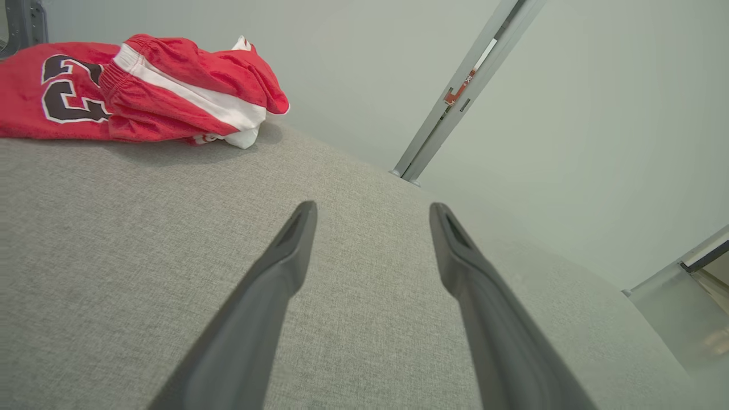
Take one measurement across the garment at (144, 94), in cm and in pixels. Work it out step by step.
Actual size ≈ 8.9 cm
Edges: (143, 141), (146, 35)
Size in the image = √((146 - 143)² + (141 - 35)²) = 106 px
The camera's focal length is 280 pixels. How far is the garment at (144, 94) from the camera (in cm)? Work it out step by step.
Distance from the camera = focal length × actual size / size in the image = 280 × 8.9 / 106 = 23.5 cm
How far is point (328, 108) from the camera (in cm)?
71.4
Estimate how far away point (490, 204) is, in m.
0.838
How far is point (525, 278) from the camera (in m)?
0.400
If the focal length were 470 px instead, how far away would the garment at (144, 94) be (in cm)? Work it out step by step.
Distance from the camera = focal length × actual size / size in the image = 470 × 8.9 / 106 = 39.5 cm
